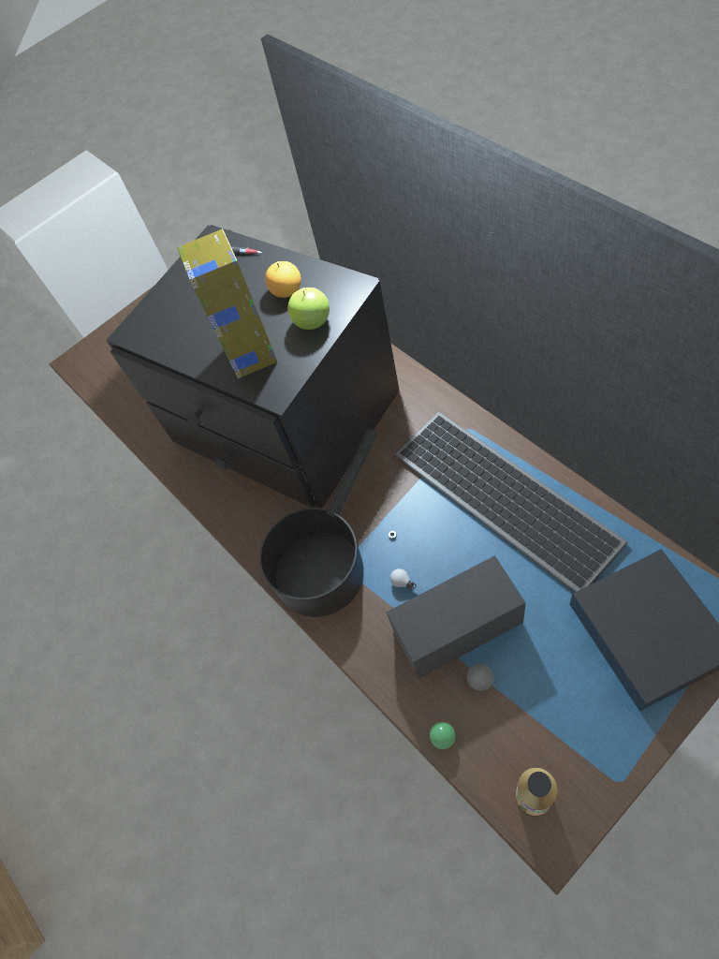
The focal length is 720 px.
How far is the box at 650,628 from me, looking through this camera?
Close to 1.12 metres.

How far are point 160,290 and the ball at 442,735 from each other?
Approximately 0.89 metres.

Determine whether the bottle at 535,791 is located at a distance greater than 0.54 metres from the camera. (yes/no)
Yes.

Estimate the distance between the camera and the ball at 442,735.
1.10 metres or so.

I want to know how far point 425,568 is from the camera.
Depth: 1.28 metres.

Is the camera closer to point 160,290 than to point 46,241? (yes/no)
Yes.

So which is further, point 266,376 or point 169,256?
Point 169,256 is deeper.

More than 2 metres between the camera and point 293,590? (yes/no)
No.

